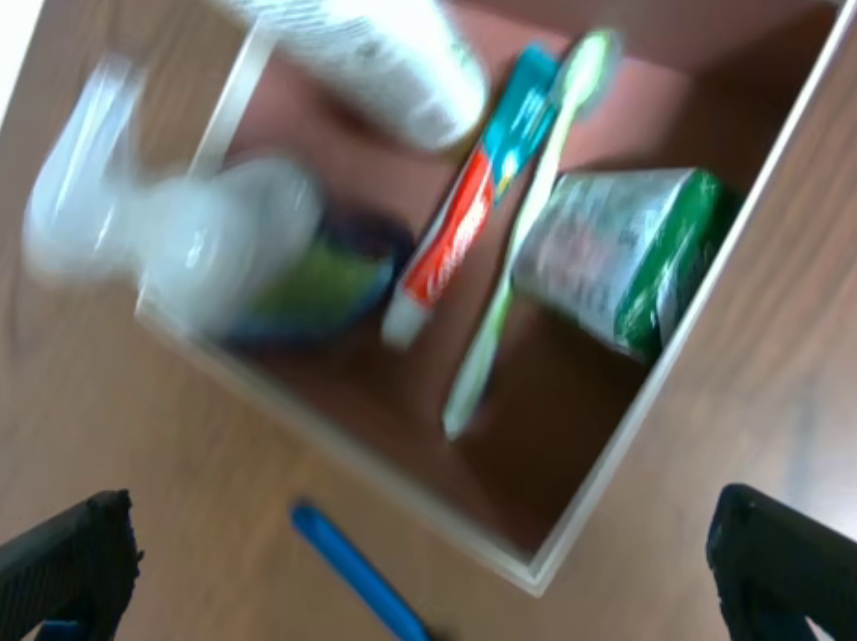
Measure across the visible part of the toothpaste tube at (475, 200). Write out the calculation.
Physical size ≈ 15.2 cm
Edge pixels: (397, 346), (553, 59)
Apparent size = √((553 - 397)² + (346 - 59)²) = 327 px
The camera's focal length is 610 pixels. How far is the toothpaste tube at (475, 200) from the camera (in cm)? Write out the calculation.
Distance from the camera = focal length × physical size / apparent size = 610 × 15.2 / 327 = 28.4 cm
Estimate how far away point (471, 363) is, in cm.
28.3
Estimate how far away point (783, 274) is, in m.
0.241
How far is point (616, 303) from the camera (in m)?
0.189
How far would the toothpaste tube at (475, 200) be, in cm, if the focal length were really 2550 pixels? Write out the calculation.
Distance from the camera = focal length × physical size / apparent size = 2550 × 15.2 / 327 = 118.5 cm
